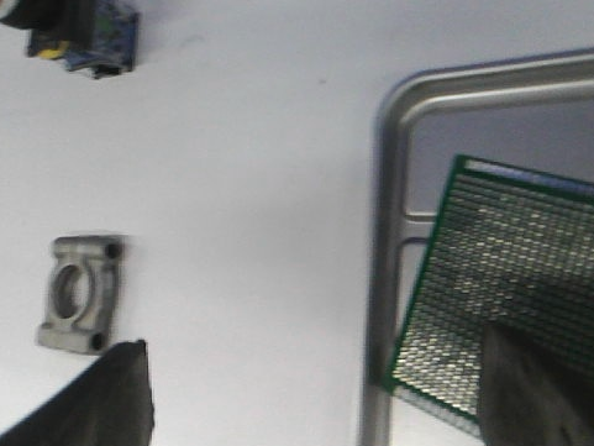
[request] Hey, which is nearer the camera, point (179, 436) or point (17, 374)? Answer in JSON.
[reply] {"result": "point (179, 436)"}
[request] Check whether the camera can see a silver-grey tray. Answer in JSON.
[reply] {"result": true}
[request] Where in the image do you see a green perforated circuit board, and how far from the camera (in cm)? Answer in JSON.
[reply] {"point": [529, 289], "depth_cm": 17.7}
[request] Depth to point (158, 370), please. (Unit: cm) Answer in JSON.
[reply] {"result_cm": 25.6}
